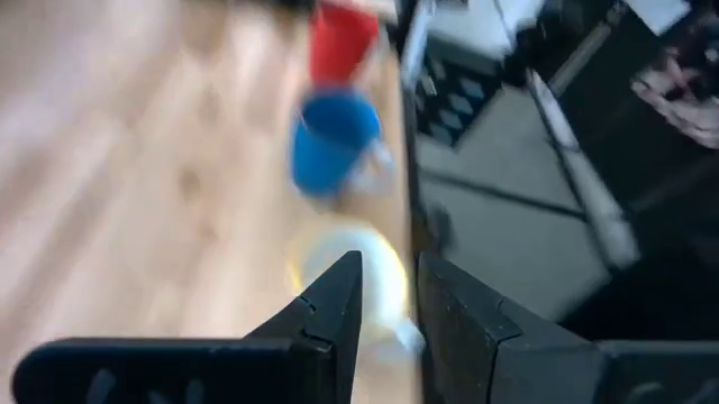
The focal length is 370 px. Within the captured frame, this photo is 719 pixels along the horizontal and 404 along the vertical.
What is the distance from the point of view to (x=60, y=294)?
0.287 metres

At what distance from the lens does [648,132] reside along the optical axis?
1973 millimetres

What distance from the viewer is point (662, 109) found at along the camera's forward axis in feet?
6.249

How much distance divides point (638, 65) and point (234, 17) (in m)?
2.357

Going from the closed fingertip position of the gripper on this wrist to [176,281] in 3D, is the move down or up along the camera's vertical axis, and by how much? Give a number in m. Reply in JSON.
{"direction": "down", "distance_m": 0.049}

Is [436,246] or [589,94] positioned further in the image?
[589,94]

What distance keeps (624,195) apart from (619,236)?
0.817 feet

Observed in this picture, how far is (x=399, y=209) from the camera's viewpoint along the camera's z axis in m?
0.458

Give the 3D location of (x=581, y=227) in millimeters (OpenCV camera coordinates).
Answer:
(1199, 123, 1976)

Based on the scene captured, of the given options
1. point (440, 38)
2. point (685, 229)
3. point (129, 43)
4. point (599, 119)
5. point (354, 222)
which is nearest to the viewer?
point (354, 222)

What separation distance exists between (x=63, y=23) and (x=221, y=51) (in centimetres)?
18.5

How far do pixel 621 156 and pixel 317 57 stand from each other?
2286 millimetres

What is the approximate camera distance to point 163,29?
504 mm

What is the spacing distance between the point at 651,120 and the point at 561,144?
0.528 m

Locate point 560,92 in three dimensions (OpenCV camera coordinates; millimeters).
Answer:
(1445, -821, 2639)

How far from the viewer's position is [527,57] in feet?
2.275

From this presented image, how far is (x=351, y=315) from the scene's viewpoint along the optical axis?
76mm

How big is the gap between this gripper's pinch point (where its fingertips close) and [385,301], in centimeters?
16.6

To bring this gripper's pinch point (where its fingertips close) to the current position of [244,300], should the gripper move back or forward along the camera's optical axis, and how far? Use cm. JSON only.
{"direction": "forward", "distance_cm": 22.2}

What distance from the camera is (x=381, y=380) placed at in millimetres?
330

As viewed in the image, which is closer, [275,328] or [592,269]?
[275,328]

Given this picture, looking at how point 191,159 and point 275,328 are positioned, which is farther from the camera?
point 191,159

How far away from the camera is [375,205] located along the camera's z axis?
0.449 m

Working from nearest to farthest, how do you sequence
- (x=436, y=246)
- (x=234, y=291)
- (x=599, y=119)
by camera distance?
(x=234, y=291) → (x=436, y=246) → (x=599, y=119)

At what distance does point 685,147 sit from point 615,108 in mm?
509

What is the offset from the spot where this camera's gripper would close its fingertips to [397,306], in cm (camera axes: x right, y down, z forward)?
(1.5, 5.4, 15.2)

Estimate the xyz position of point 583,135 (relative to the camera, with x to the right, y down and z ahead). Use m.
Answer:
(1.478, -0.465, 2.411)
